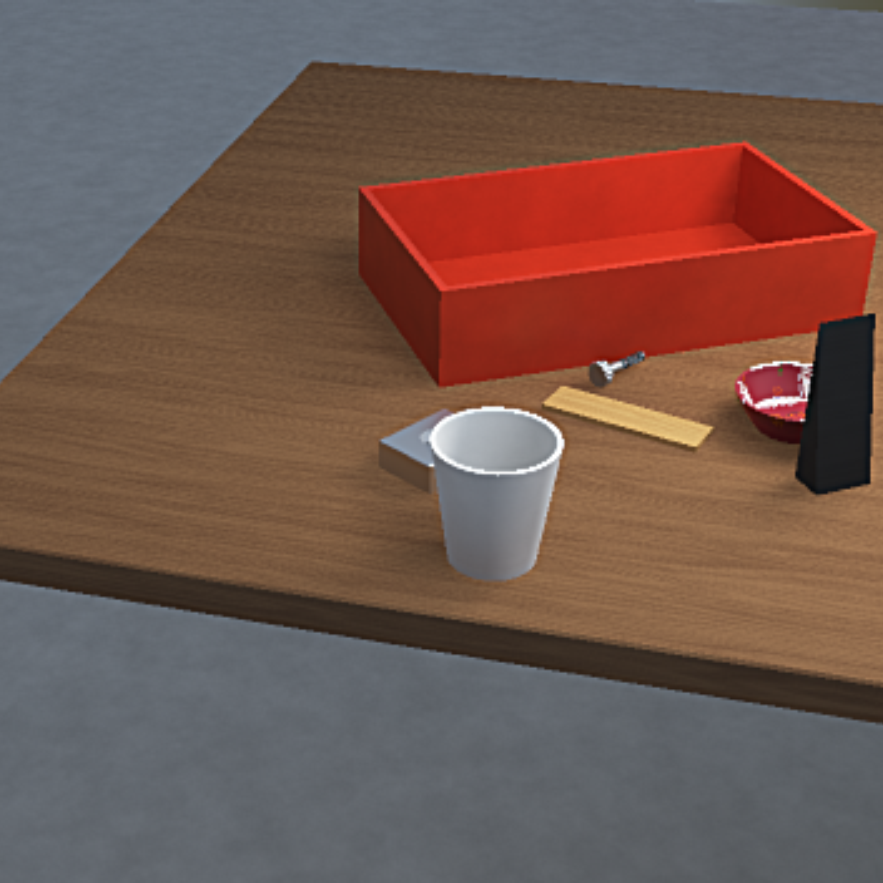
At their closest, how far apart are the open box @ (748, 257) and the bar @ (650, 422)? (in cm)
3.2 cm

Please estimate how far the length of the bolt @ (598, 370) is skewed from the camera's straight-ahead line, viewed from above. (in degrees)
47°

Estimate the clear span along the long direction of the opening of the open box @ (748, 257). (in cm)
34.3 cm

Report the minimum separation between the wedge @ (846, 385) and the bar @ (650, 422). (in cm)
7.0 cm

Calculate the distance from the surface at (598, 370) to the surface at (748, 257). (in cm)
15.0 cm

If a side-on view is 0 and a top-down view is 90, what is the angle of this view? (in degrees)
30°

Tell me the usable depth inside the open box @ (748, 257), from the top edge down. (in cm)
7.3 cm

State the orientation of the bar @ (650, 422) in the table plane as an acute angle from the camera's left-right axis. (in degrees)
30°

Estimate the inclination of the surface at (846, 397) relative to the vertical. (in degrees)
12°

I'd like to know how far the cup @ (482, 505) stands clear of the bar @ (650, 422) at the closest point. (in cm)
15.6 cm

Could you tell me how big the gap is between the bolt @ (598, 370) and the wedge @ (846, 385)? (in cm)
16.6 cm

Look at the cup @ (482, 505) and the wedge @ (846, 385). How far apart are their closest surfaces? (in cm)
19.1 cm

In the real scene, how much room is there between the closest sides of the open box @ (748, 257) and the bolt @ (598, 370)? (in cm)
1.0 cm

